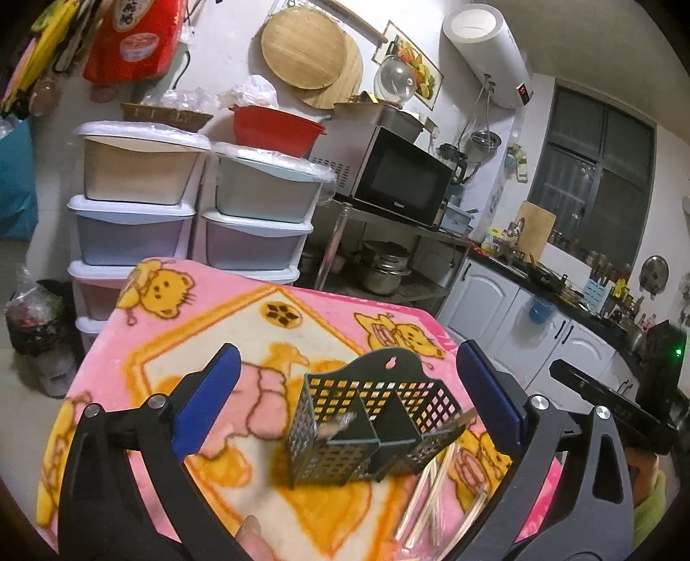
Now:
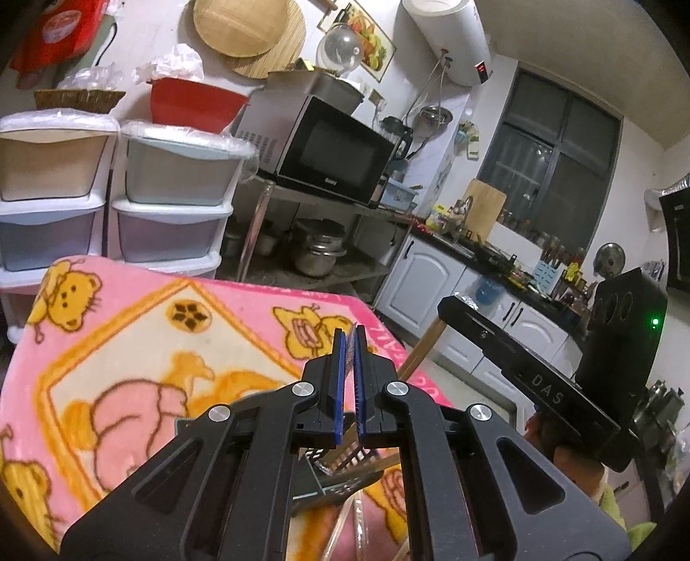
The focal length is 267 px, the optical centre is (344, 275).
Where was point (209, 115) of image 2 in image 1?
[292, 142]
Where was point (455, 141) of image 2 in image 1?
[505, 164]
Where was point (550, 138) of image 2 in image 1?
[592, 154]
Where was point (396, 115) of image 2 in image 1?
[450, 141]
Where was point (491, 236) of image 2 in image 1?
[543, 257]
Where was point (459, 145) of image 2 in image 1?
[509, 168]
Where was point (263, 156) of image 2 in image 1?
[338, 180]
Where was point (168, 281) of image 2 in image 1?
[258, 285]
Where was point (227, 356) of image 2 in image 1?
[318, 348]
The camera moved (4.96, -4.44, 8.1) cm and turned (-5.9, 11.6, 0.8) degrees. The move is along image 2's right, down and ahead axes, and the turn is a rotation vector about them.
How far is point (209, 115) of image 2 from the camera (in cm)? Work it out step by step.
Same point in image 1: (292, 142)
Lens distortion: too large to triangulate
Depth: about 49.9 cm
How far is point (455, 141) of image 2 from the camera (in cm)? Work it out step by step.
Same point in image 1: (505, 164)
Lens distortion: too large to triangulate
Depth: about 178.6 cm
